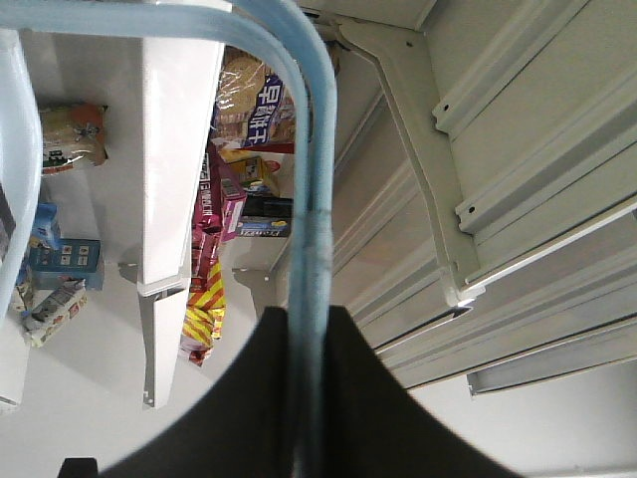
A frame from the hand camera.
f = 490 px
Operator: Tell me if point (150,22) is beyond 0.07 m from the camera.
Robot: yes
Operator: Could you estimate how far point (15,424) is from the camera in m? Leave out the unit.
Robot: 1.203
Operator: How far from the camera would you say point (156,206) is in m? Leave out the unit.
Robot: 0.299
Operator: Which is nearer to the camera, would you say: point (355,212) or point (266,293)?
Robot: point (355,212)
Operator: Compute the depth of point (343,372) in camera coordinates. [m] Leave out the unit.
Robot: 0.089
